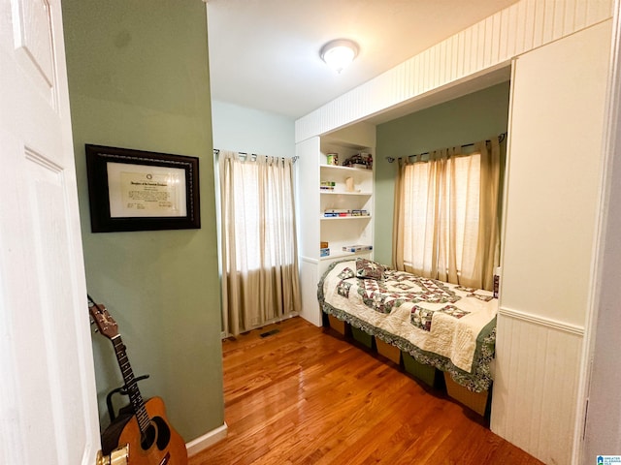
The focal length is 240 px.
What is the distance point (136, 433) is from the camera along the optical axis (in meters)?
1.07

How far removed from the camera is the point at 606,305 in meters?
0.47

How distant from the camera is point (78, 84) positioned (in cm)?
105

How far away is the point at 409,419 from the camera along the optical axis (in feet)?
5.51

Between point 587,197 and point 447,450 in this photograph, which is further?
point 447,450

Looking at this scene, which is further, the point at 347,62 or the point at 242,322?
the point at 242,322

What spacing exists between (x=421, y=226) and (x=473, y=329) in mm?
1505

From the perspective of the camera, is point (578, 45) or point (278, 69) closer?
point (578, 45)

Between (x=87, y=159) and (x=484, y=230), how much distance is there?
3004mm

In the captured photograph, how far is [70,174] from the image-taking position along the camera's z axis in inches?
23.3

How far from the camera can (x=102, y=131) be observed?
1115 mm

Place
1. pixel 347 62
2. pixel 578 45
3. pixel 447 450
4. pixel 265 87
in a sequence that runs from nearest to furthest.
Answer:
pixel 578 45 < pixel 447 450 < pixel 347 62 < pixel 265 87

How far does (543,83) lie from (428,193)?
157 centimetres

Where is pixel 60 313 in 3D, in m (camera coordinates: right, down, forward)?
(-0.45, 0.15, 0.44)

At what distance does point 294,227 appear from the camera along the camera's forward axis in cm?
314

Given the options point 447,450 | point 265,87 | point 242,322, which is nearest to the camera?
point 447,450

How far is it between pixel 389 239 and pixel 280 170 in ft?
5.64

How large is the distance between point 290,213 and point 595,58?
101 inches

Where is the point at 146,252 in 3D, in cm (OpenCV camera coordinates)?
(-84, 10, 125)

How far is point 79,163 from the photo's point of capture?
1.07m

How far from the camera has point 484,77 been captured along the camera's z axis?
83.1 inches

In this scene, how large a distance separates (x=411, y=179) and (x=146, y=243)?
2808 mm

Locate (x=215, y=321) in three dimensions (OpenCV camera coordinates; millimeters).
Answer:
(-579, 543, 1497)
